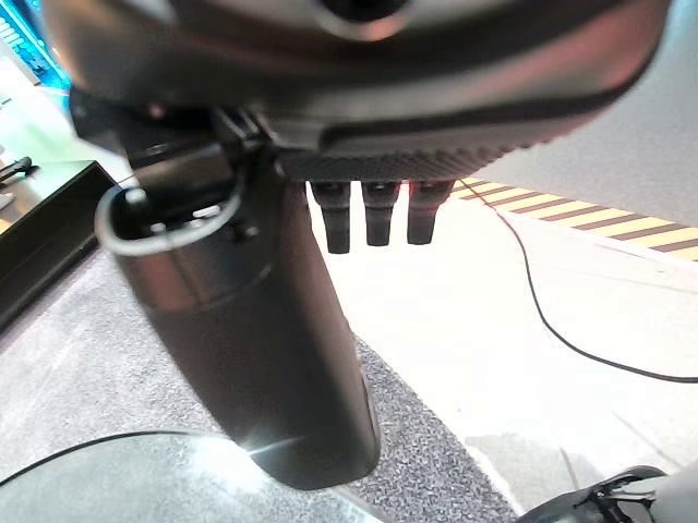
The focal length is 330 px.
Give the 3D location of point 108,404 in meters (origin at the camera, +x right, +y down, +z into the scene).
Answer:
(-0.463, 0.257, 0.630)

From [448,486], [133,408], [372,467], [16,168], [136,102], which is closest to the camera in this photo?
[136,102]

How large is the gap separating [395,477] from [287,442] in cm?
37.1

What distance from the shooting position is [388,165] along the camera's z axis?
6.4 centimetres

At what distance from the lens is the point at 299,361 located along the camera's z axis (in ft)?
0.218

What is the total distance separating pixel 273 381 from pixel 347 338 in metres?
0.024

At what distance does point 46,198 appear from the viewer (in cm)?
104.1

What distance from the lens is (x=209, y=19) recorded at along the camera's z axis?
36mm

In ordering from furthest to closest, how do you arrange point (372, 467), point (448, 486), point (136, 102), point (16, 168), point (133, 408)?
point (16, 168) → point (133, 408) → point (448, 486) → point (372, 467) → point (136, 102)

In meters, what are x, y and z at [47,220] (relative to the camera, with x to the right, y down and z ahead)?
(-0.979, -0.166, 1.059)

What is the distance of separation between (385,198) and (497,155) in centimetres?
6.5

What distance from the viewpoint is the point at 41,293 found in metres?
0.997

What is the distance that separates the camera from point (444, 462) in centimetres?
38.0

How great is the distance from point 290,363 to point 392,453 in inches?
15.49

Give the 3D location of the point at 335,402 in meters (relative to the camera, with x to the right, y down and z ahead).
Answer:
(-0.003, 0.031, 0.077)

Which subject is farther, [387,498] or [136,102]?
[387,498]

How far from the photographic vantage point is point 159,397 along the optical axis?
598 mm

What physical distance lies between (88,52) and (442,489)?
1.453 feet

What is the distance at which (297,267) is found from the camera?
6.1 centimetres

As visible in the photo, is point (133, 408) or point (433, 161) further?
point (133, 408)

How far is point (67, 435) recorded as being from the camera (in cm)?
61.4

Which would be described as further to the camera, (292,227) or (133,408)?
(133,408)

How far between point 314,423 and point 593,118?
80 mm
